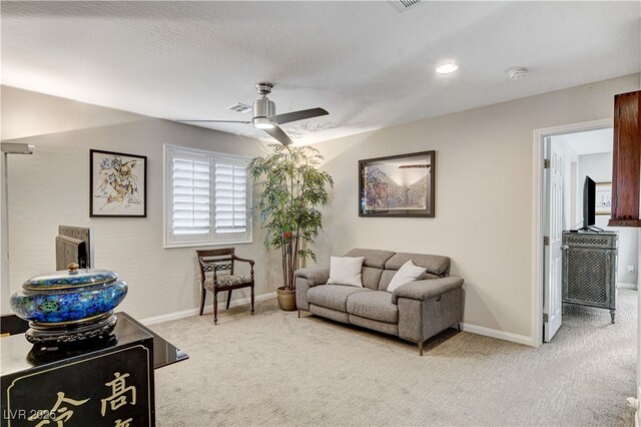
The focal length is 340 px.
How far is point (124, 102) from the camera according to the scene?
144 inches

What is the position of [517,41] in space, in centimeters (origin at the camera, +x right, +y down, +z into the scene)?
(136, -119, 234)

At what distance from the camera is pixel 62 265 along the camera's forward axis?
183cm

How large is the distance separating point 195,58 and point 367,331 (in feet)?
10.6

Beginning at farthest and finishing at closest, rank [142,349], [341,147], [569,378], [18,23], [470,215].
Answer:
[341,147], [470,215], [569,378], [18,23], [142,349]

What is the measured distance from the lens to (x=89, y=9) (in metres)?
2.00

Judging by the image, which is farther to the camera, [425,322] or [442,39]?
[425,322]

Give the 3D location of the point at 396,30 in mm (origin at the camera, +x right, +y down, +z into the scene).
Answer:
(495, -1196, 2221)

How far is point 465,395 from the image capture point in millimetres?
2484

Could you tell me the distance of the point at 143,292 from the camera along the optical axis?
4078mm

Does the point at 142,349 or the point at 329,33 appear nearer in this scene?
the point at 142,349

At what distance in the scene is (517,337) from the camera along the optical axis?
3502mm

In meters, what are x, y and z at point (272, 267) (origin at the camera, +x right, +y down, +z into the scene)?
(-0.78, 0.87, 5.54)

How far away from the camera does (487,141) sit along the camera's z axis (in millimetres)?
3727

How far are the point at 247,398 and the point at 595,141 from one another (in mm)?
6003

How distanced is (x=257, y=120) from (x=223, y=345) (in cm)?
227

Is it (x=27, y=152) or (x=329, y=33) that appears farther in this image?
(x=27, y=152)

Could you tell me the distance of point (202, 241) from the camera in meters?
4.68

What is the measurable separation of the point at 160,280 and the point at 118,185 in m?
1.24

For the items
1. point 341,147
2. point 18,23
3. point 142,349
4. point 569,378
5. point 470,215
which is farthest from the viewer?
point 341,147

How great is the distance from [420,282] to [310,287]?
56.6 inches

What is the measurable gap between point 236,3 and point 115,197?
2.89 metres

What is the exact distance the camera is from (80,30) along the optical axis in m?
2.22
